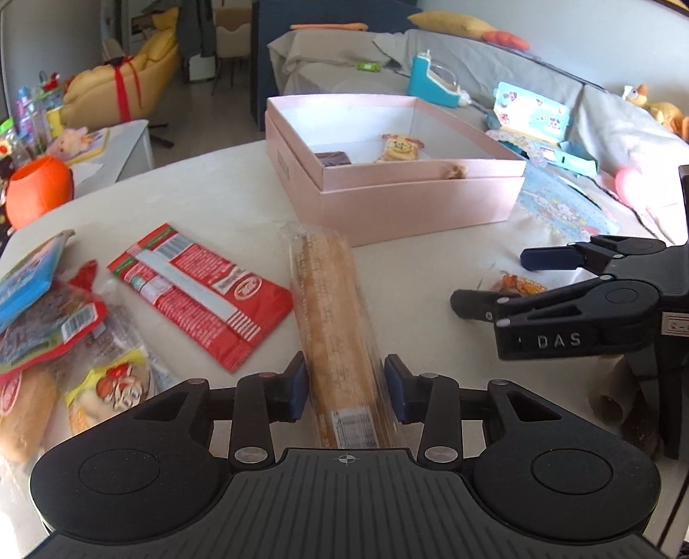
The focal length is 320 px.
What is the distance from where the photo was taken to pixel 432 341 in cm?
18.2

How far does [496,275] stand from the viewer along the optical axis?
229mm

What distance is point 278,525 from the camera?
4.1 cm

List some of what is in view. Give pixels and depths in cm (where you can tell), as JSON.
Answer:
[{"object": "long tan biscuit pack", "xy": [333, 318], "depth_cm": 14.5}, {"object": "orange pumpkin pot", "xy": [38, 189]}, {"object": "red packet", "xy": [202, 292], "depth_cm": 18.1}, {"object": "pink box", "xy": [400, 202], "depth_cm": 22.1}]

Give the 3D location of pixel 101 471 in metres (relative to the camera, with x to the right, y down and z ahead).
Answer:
(-0.051, 0.039, 0.043)

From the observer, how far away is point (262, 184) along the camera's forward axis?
0.291 metres

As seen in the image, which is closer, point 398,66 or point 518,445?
point 518,445

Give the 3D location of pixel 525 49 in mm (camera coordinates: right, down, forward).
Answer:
(747, -978, 915)

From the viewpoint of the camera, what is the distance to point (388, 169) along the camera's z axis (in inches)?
7.93

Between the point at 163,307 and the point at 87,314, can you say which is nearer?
the point at 87,314

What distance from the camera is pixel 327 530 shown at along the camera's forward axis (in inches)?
1.60

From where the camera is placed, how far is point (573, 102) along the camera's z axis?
714 millimetres

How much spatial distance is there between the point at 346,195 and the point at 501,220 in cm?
17.2

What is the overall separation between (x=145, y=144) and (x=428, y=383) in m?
1.046

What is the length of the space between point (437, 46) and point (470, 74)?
0.955 feet

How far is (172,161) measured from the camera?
143.7cm

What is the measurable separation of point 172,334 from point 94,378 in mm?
57

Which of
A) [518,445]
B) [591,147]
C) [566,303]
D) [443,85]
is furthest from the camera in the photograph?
[443,85]
